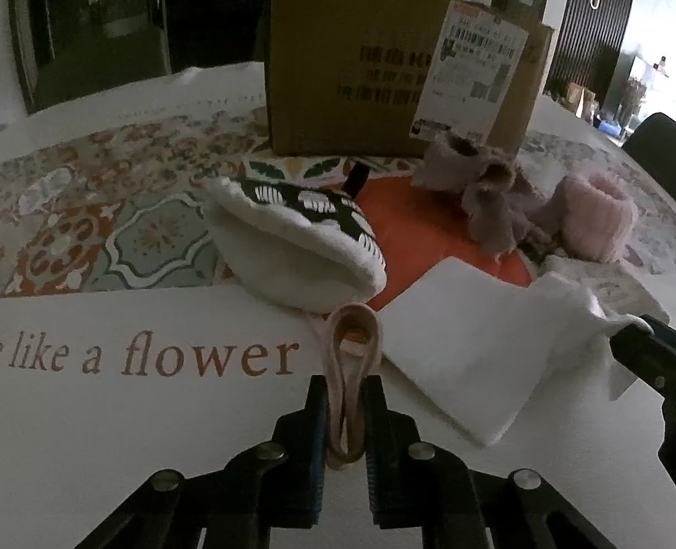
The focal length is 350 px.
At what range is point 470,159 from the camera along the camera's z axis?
0.671ft

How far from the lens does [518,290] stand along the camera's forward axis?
0.549 feet

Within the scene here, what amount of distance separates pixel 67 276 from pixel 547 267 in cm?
31.7

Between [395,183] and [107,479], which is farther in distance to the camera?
[395,183]

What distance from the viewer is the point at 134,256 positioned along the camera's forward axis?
194 mm

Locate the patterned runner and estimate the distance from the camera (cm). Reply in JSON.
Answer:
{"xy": [69, 221], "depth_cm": 22.1}

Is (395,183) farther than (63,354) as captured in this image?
Yes

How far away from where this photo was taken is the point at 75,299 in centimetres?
16.8

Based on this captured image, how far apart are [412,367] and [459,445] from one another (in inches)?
1.62

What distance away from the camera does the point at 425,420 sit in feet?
0.443

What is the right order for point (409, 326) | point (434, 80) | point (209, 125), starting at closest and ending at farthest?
point (409, 326), point (434, 80), point (209, 125)

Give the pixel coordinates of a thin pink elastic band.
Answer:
(352, 344)

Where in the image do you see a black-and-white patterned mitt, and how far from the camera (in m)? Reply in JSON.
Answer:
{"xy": [293, 237], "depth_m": 0.145}

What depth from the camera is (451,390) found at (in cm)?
14.1

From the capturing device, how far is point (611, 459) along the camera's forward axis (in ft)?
0.379

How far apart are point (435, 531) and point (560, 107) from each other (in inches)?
32.91

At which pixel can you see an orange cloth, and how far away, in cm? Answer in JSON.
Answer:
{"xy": [416, 221], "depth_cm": 21.8}

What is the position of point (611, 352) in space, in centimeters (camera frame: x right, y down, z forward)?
(12.3, 3.3, 11.6)

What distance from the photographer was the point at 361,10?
0.193 metres

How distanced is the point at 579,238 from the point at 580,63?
288.5 cm

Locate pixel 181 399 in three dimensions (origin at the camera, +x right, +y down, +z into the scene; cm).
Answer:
(-7.0, 5.4, 13.5)
